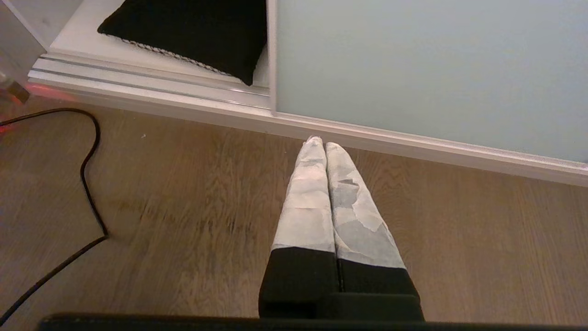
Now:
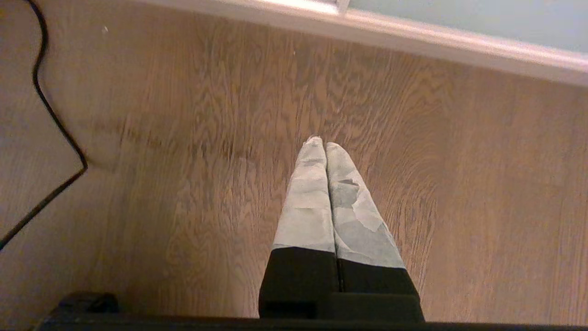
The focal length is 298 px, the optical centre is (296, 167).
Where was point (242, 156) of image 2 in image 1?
[242, 230]
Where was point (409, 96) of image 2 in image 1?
[375, 182]
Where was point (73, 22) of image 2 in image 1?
[120, 131]
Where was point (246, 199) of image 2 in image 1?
[244, 268]
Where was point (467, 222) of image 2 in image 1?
[441, 287]
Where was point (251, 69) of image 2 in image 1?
[252, 163]
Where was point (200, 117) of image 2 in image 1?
[209, 199]
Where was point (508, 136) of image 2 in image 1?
[460, 212]
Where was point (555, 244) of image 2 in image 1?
[524, 307]
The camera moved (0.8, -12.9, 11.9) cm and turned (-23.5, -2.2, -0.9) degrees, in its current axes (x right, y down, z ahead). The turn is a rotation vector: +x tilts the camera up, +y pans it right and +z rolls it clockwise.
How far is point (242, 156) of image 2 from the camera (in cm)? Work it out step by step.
In image 1: (242, 230)
Lens distortion: small
Corrected for the turn = (242, 230) rotated by (23.5, 2.2, 0.9) degrees = (254, 105)
Disparity in y = 105 - 156 = -51 px
Pixels from centre = 105 - 167 = -62 px
Depth = (focal length * move down - pixels from centre * move ahead) / disparity = (298 * (-12.9) - (-62) * 11.9) / (-51) = (-3844.2 - (-737.8)) / (-51) = -3106.4 / (-51) = 60.9 cm
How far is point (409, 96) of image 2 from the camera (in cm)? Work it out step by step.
In image 1: (375, 182)
Lens distortion: small
Corrected for the turn = (375, 182) rotated by (23.5, 2.2, 0.9) degrees = (394, 56)
Disparity in y = 56 - 96 = -40 px
Pixels from centre = 56 - 167 = -111 px
Depth = (focal length * move down - pixels from centre * move ahead) / disparity = (298 * (-12.9) - (-111) * 11.9) / (-40) = (-3844.2 - (-1320.9)) / (-40) = -2523.3 / (-40) = 63.1 cm
